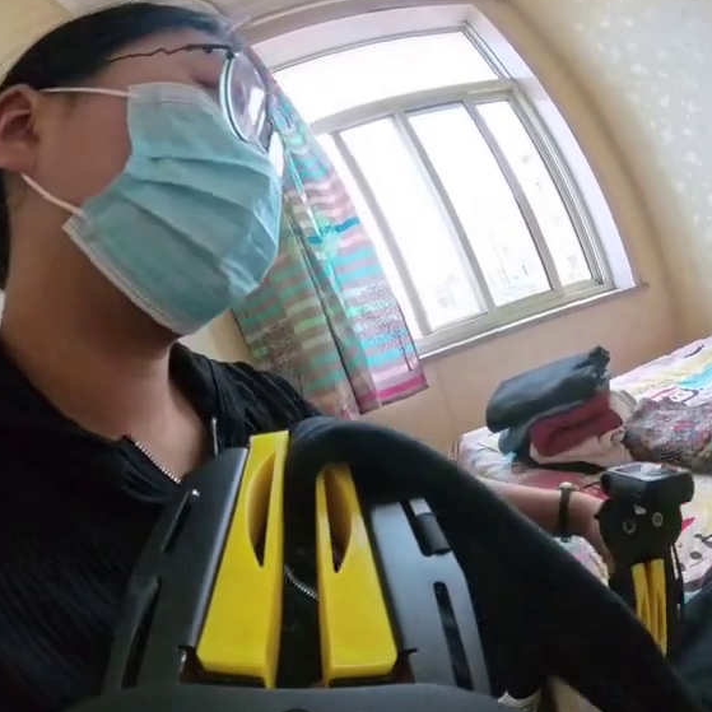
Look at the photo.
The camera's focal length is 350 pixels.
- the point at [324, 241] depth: 1.57 m
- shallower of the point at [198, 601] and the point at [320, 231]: the point at [198, 601]
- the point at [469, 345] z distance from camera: 1.70 m
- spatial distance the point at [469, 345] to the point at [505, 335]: 0.20 m
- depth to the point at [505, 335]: 1.71 m
